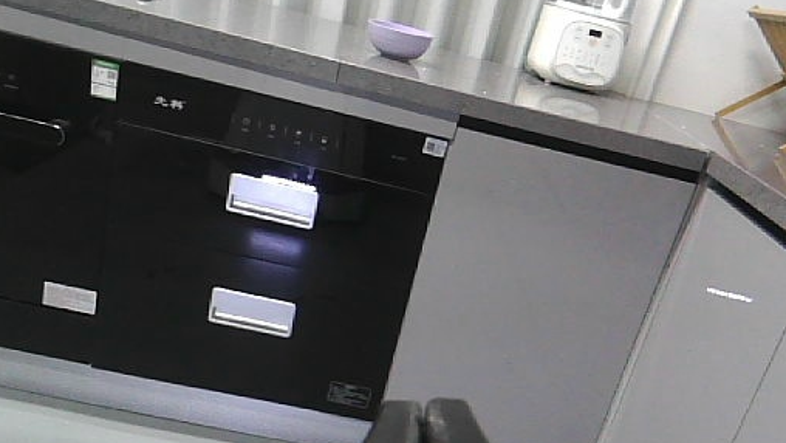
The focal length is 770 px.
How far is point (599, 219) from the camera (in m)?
1.436
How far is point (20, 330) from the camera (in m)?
1.567
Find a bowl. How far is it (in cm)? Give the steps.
Position in the image: (398, 41)
Endpoints: (369, 33), (426, 48)
Span in pixels = sqrt((426 - 369)^2 + (48 - 33)^2) = 59 px
True span ≈ 11.6 cm
Depth = focal length * true span / span in pixels = 770 * 11.6 / 59 = 151.4 cm
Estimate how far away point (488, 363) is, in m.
1.556
